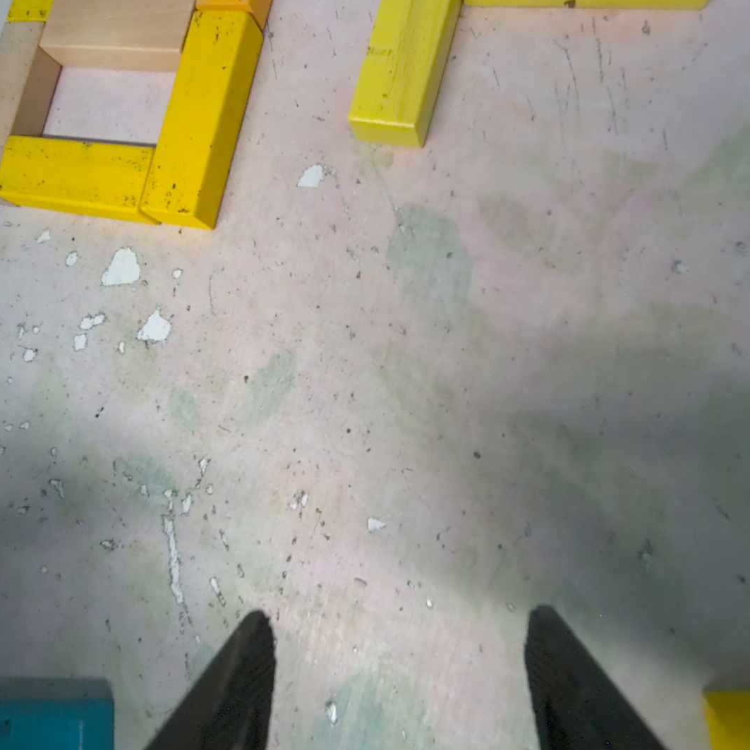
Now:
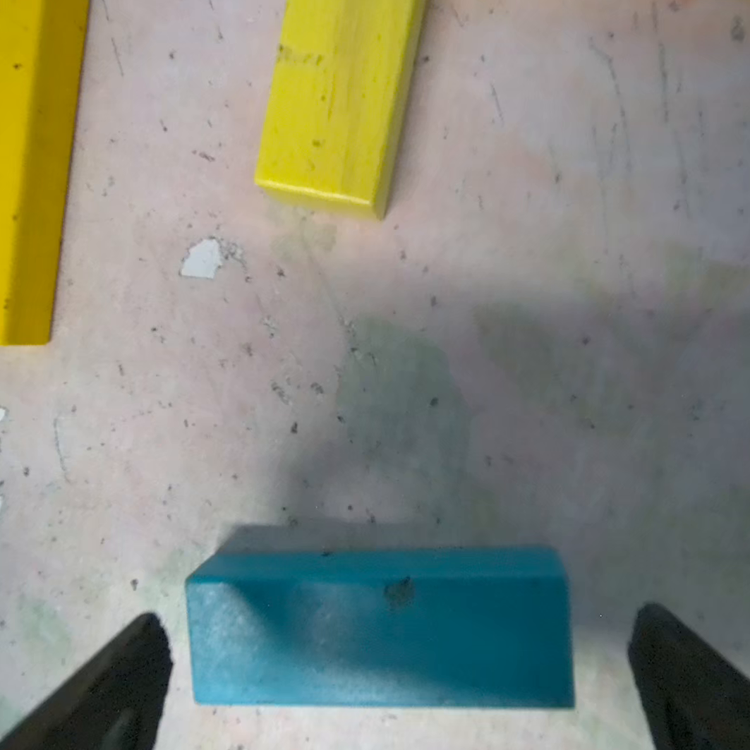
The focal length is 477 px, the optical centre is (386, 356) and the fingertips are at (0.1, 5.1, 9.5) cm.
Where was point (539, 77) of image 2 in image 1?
[522, 62]
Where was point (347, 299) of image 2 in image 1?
[397, 195]
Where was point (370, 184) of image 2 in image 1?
[414, 115]
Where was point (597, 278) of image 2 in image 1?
[557, 174]
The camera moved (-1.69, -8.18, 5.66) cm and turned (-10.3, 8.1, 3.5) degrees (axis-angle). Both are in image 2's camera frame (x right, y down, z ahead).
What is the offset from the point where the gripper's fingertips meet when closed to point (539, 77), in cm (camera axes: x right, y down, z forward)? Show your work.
Match in image 1: (522, 62)
Lens distortion: small, but non-square pixels can throw off triangulation
Estimated depth: about 11.8 cm
Right of the camera: about 3.8 cm
Down from the camera: about -6.5 cm
Offset = (right, down, depth) - fingertips = (3.8, -6.5, 11.8) - (0.1, 5.1, 9.5) = (3.7, -11.6, 2.3) cm
Between the fingers? no
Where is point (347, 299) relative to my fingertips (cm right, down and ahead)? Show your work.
Match in image 1: (397, 195)
Lens distortion: small
Without the rotation = (397, 195) rotated by (10.3, -8.1, -3.5) degrees = (314, 92)
Disparity in y = 92 - 299 = -207 px
Pixels from centre = 92 - 356 = -264 px
Depth = (focal length * move down - pixels from centre * move ahead) / disparity = (477 * (-8.18) - (-264) * 5.66) / (-207) = (-3901.86 - (-1494.24)) / (-207) = -2407.62 / (-207) = 11.6 cm
Right of the camera = (x - centre x) * depth / focal length = (347 - 386) * 11.6 / 477 = -0.9 cm
Down from the camera = (y - centre y) * depth / focal length = (299 - 356) * 11.6 / 477 = -1.4 cm
Offset = (right, down, depth) - fingertips = (-0.9, -1.4, 11.6) - (0.1, 5.1, 9.5) = (-1.0, -6.5, 2.1) cm
Between the fingers? no
